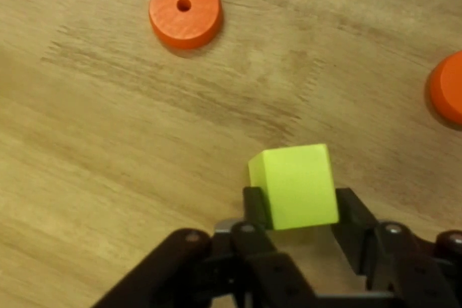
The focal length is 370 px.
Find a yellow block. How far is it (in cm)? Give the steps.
Position in the image: (298, 179)
Endpoints: (287, 147), (298, 227)
Size in pixels = sqrt((298 - 287)^2 + (227 - 147)^2) = 81 px
Real size ≈ 3.3 cm
Depth = focal length * real size / size in pixels = 370 * 3.3 / 81 = 15.1 cm
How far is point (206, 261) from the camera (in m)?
0.115
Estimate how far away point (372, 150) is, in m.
0.184
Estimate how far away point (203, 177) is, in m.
0.183
